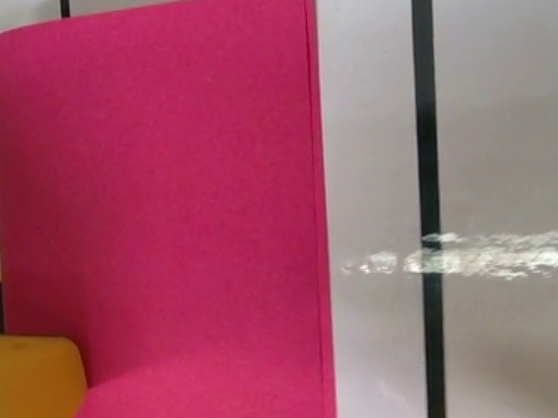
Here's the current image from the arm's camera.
Q: How much distance separates the camera from the spot at pixel <233, 258>?
A: about 0.128 metres
Q: distance camera the spot at pixel <174, 359>
A: about 0.131 metres
Q: Is the spot at pixel <322, 43> less than 0.052 metres away from where the picture was taken?
A: no
Q: camera to the spot at pixel <402, 55> distance pls
A: about 0.114 metres
Q: From the viewpoint of this shot, is the spot at pixel <92, 298> under 0.08 metres away?
A: no
Q: What's the z-distance of the spot at pixel <328, 166> from the camera?
A: about 0.122 metres
Q: I want to know how far the spot at pixel <205, 295> is from the camera.
A: about 0.130 metres
